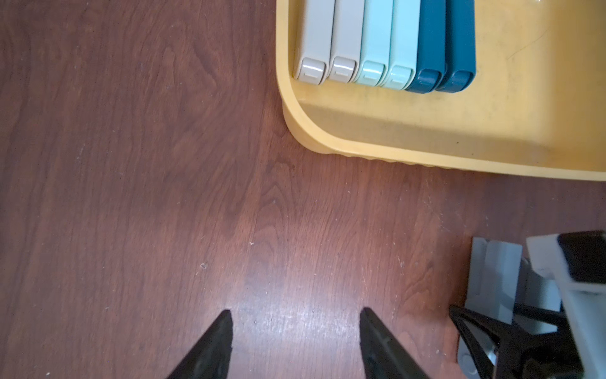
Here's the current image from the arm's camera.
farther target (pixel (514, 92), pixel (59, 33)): pixel (514, 92)
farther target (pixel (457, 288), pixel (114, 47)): pixel (457, 288)
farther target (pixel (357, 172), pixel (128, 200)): pixel (357, 172)
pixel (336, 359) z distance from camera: 0.211 metres
